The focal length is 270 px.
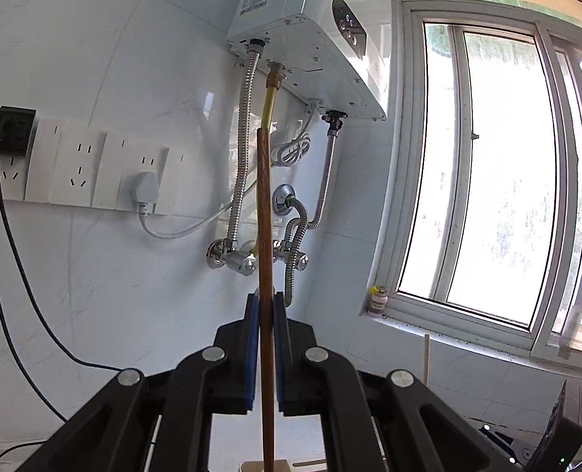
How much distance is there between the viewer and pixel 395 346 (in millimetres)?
607

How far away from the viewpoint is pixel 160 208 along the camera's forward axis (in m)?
0.322

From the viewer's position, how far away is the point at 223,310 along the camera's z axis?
47.6cm

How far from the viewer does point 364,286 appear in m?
0.665

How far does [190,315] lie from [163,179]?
228 mm

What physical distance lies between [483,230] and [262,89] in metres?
0.660

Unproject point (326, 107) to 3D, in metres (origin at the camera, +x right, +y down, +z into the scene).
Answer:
(0.078, -0.270, 0.519)

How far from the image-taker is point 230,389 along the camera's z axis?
0.217 feet

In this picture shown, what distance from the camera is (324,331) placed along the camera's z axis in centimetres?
71.8

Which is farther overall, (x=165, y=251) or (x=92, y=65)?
(x=165, y=251)

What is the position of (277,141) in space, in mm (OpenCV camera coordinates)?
(-24, -178, 487)

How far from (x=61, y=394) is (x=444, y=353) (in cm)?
76.4

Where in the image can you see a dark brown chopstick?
(265,216)

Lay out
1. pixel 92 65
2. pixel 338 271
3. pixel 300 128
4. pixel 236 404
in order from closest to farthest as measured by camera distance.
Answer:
pixel 236 404 → pixel 92 65 → pixel 300 128 → pixel 338 271

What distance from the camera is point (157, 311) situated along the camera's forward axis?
356 mm

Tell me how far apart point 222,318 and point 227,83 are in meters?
0.410

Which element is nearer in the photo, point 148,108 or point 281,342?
point 281,342

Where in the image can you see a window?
(493, 172)

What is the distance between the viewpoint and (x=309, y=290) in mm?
732
